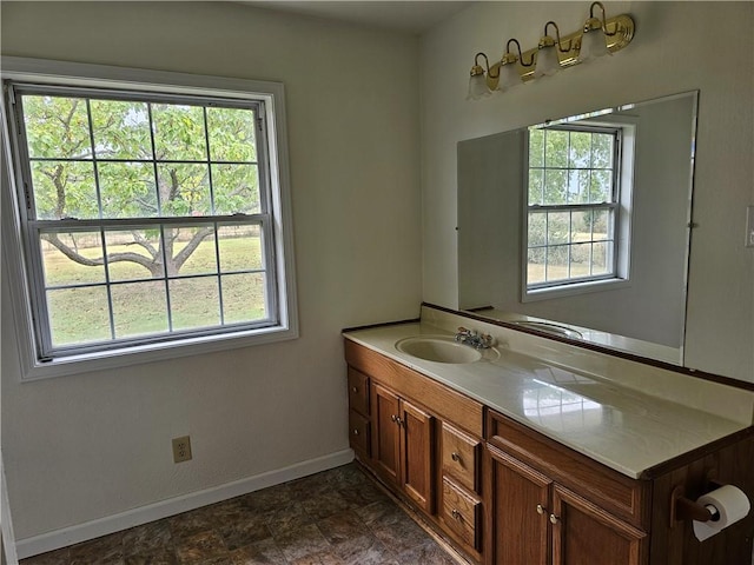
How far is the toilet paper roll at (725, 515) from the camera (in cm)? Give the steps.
Endpoints: (692, 528), (747, 497)
Real size ≈ 16.2 cm
Size in the image = √((747 - 692)² + (528 - 497)²) = 63 px
Focal length ≈ 480 px
Depth = focal length × real size / size in the image = 480 × 16.2 / 63 = 123.4 cm
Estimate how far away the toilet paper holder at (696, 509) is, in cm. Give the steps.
Endpoints: (670, 514), (719, 514)
Real size ≈ 12.6 cm
Size in the image = 719 - 670 = 49 px
Depth = focal length × real size / size in the image = 480 × 12.6 / 49 = 123.4 cm
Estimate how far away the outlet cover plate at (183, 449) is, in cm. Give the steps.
Endpoints: (182, 436), (182, 462)
Real size ≈ 13.1 cm
Size in the image = 462 - 436 = 26 px
Depth = focal length × real size / size in the image = 480 × 13.1 / 26 = 241.8 cm
